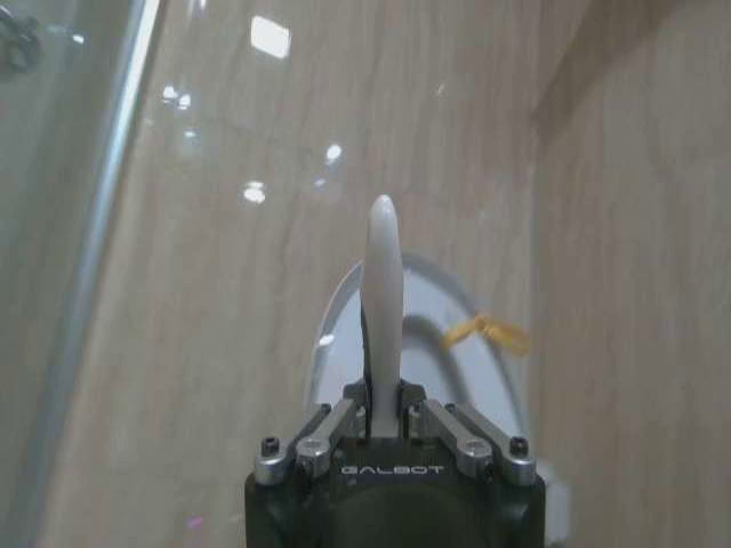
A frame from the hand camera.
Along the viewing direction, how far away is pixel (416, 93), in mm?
I'd say 1080 mm.

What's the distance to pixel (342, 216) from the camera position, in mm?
It's about 958 mm away.

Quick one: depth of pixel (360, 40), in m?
1.045 m or so.

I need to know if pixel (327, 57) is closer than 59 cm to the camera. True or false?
false

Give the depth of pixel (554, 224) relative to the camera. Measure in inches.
That's 41.8 in.

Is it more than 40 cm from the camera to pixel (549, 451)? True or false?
true

